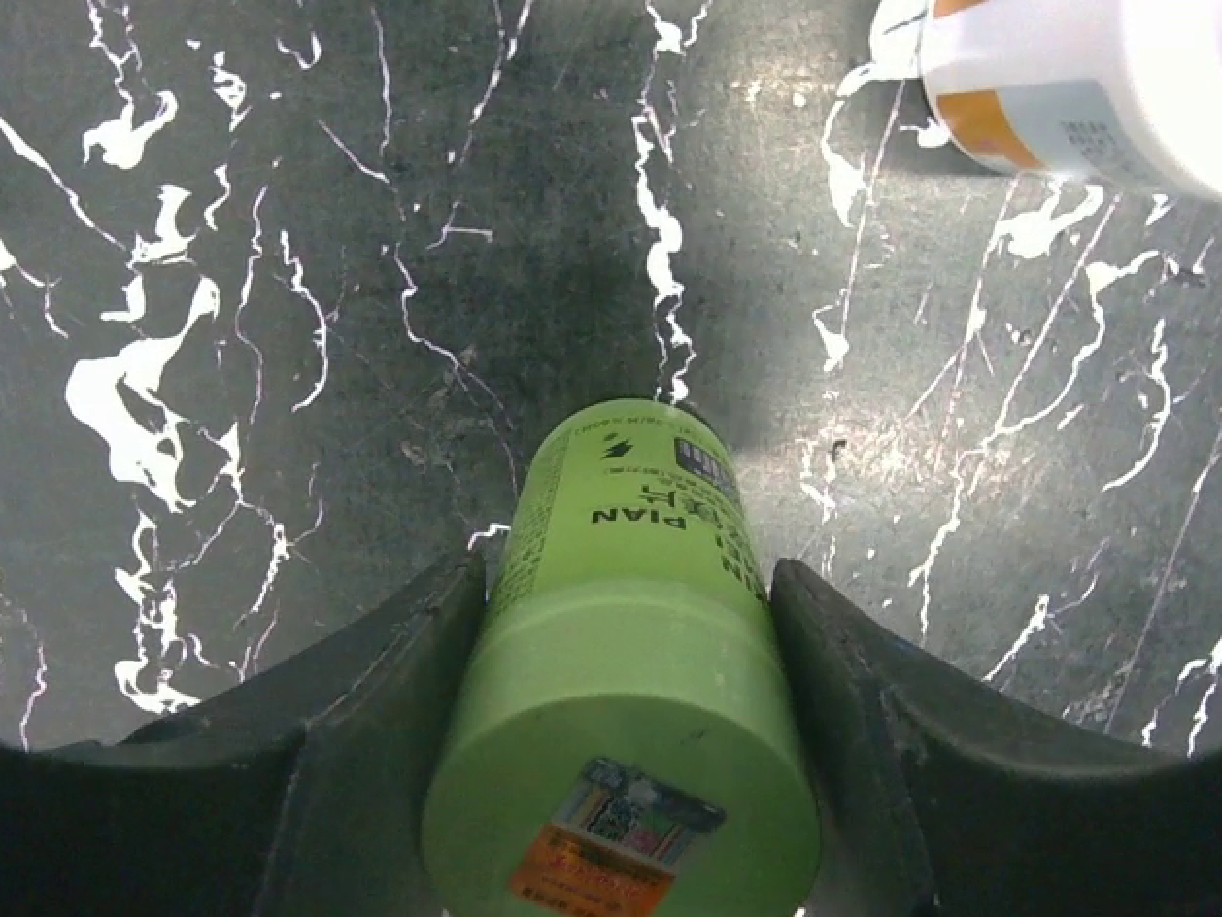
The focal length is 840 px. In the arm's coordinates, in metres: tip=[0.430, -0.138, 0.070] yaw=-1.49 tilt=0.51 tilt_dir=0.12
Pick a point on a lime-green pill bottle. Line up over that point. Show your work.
Lime-green pill bottle: at (638, 644)
Spot straight below the gripper: (626, 574)
Gap right in the image ≈ 0.002 m
Gap up in the image ≈ 0.015 m, after correcting for the viewing angle (in raw pixels, the point is below the landing spot)
Image right, in the arm's axes = (cos(yaw), sin(yaw)) = (cos(-1.49), sin(-1.49)) = (0.081, -0.997)
Image up, in the arm's axes = (-sin(yaw), cos(yaw)) = (0.997, 0.081)
Move = gap right * image right + gap up * image up = 0.002 * (0.081, -0.997) + 0.015 * (0.997, 0.081) = (0.015, -0.001) m
New position = tip + move = (0.430, -0.138) + (0.015, -0.001) = (0.445, -0.139) m
Length of the move = sqrt(0.015^2 + (-0.001)^2) = 0.015 m
Lined up already (within 0.02 m)? 0.015 < 0.02, so yes
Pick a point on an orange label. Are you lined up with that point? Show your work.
Orange label: at (991, 129)
Spot straight below the gripper: (626, 574)
Gap right in the image ≈ 0.061 m
Gap up in the image ≈ 0.074 m
Image right, in the arm's axes = (cos(yaw), sin(yaw)) = (cos(-1.49), sin(-1.49)) = (0.081, -0.997)
Image up, in the arm's axes = (-sin(yaw), cos(yaw)) = (0.997, 0.081)
Move = gap right * image right + gap up * image up = 0.061 * (0.081, -0.997) + 0.074 * (0.997, 0.081) = (0.079, -0.055) m
New position = tip + move = (0.430, -0.138) + (0.079, -0.055) = (0.509, -0.193) m
Length of the move = sqrt(0.079^2 + (-0.055)^2) = 0.096 m
Lined up (within 0.02 m)? 0.096 >= 0.02, so no
